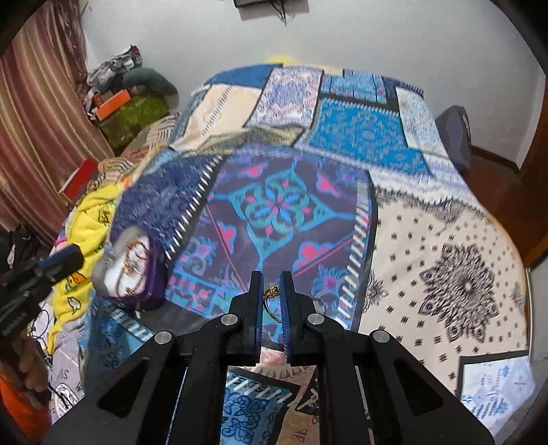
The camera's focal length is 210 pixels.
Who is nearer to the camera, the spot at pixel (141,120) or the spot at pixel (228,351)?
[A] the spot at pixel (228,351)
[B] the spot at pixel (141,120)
[A]

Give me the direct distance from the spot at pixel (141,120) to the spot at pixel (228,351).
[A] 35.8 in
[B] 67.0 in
[B]

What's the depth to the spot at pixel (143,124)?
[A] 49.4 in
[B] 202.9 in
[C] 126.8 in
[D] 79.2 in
[A]

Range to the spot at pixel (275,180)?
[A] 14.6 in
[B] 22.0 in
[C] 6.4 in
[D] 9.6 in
[D]

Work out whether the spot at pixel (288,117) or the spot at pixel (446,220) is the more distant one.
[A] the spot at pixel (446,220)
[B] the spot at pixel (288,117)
[B]

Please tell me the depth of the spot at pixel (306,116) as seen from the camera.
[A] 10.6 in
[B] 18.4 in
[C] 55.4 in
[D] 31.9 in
[B]

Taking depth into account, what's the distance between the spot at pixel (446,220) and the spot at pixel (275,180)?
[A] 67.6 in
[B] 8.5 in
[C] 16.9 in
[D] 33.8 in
[B]

